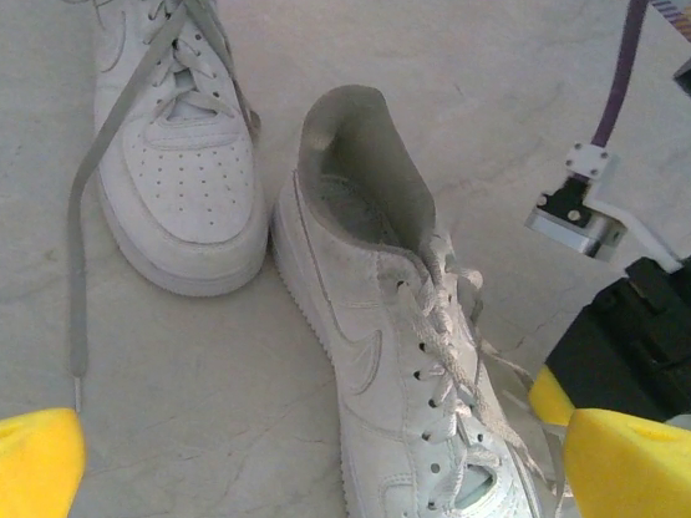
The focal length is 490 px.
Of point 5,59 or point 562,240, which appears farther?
point 5,59

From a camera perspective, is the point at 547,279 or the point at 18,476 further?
the point at 547,279

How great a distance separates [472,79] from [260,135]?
0.221 metres

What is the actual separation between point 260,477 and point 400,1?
464mm

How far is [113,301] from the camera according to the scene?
27.6 cm

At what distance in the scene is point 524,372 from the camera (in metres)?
0.318

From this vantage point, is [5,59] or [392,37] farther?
[392,37]

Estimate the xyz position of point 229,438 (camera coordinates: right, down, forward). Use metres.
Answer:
(-0.061, 0.095, 0.256)

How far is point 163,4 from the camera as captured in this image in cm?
26.8

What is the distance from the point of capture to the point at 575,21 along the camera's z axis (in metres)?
0.564

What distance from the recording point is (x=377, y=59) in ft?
1.458

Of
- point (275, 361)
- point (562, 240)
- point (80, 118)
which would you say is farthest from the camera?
point (80, 118)

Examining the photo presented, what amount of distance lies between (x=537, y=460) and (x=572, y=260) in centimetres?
15.6

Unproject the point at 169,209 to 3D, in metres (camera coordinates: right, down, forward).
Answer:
(-0.094, -0.026, 0.257)

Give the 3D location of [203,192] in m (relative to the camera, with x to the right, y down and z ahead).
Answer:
(-0.077, -0.036, 0.261)

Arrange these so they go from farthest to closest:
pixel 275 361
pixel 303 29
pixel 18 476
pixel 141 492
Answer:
pixel 303 29 > pixel 275 361 > pixel 141 492 > pixel 18 476

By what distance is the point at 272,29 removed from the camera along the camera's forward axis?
1.408ft

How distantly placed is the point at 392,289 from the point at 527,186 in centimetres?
24.6

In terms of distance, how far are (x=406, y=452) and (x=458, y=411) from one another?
29mm

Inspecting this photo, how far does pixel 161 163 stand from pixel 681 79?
247mm

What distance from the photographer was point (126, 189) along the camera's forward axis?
0.266m

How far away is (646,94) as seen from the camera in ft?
1.718

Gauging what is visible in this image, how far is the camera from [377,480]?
0.218 metres
